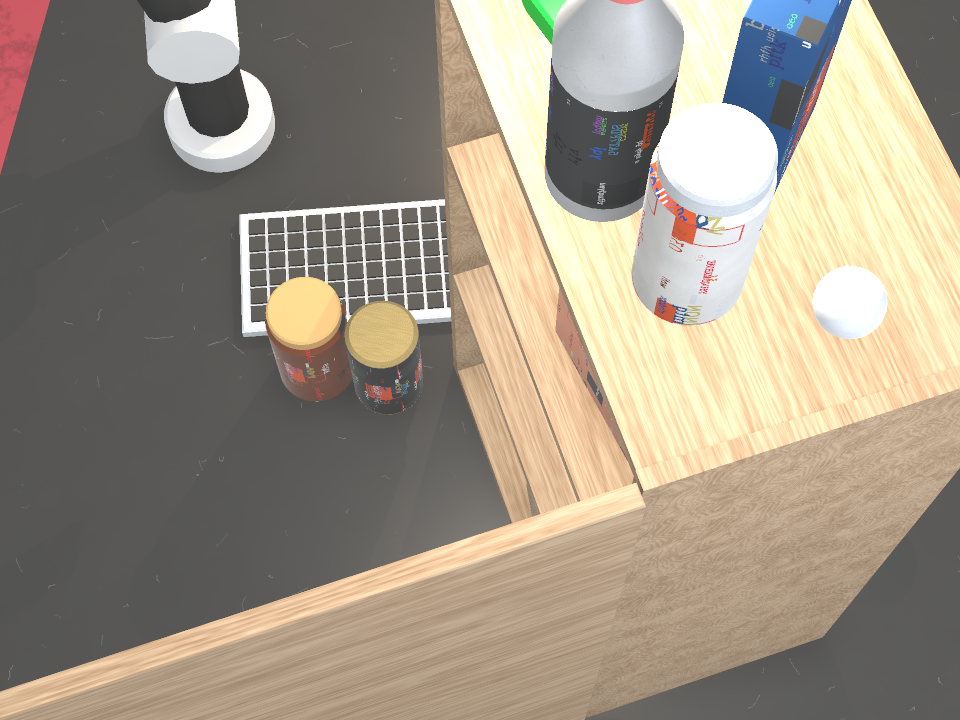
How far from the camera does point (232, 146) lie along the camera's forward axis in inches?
63.58

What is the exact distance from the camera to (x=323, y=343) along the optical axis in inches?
56.37

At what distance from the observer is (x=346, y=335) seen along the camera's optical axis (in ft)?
4.725

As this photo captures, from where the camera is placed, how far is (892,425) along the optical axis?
88.4 centimetres

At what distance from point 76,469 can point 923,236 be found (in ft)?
2.948

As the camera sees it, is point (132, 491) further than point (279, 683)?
Yes

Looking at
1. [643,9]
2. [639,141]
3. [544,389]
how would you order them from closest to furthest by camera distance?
1. [643,9]
2. [639,141]
3. [544,389]

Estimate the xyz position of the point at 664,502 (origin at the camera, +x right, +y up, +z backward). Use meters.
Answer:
(0.100, -0.077, -0.873)

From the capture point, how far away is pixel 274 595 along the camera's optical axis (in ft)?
4.823

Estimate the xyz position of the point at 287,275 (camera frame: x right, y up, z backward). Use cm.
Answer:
(-18.9, 8.3, -158.2)

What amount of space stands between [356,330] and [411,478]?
16.3cm

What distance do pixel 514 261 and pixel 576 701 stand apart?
381 mm

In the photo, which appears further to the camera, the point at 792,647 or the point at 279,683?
the point at 792,647

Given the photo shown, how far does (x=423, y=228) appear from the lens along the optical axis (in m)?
1.598

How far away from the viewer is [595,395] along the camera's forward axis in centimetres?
107.2

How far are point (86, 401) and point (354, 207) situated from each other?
0.323 m

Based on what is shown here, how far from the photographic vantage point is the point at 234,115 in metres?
1.599
